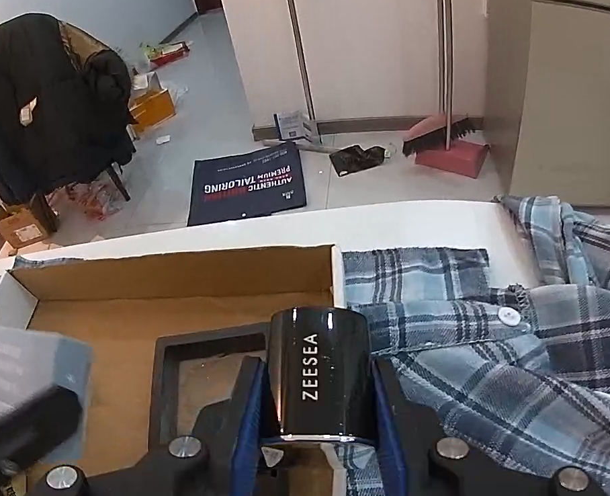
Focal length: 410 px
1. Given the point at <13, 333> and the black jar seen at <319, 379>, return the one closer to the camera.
black jar seen at <319, 379>
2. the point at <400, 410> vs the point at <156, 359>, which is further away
point at <156, 359>
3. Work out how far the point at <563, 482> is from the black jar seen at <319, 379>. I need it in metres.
0.067
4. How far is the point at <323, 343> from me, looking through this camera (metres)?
0.113
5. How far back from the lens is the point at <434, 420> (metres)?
0.089
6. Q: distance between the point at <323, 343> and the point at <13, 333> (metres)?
0.123
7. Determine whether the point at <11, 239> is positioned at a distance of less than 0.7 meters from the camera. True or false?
false
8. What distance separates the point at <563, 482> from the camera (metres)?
0.059
